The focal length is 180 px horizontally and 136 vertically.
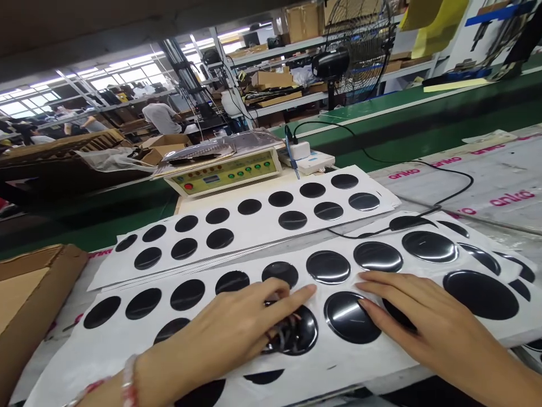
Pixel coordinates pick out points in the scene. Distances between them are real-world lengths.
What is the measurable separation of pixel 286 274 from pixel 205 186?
1.022ft

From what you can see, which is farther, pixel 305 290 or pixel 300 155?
pixel 300 155

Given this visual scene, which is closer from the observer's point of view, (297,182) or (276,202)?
(276,202)

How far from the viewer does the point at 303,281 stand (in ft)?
0.760

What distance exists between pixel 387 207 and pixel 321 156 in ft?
0.714

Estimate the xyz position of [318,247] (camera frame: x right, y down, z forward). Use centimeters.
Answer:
(7.0, 8.6, 26.3)

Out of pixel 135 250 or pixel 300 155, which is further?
pixel 300 155

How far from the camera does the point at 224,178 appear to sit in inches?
16.43

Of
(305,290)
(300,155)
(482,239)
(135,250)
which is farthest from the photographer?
(300,155)

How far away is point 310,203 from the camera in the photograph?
1.081 feet

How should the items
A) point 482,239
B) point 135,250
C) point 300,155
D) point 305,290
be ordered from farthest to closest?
point 300,155
point 135,250
point 482,239
point 305,290

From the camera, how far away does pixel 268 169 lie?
0.423 metres

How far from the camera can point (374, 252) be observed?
0.243 metres

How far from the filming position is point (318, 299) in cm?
21.1

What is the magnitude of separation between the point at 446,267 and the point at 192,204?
460 millimetres

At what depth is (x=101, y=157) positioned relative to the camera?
657 millimetres

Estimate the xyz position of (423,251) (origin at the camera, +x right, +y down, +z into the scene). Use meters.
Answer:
(0.197, 0.081, 0.228)

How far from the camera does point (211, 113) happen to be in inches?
72.56

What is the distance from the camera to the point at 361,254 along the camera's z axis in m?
0.245

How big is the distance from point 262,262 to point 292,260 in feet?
0.146

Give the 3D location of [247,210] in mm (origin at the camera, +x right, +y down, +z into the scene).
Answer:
(-45, 17, 345)

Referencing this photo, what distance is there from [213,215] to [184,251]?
98 mm

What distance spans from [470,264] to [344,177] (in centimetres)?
23.6
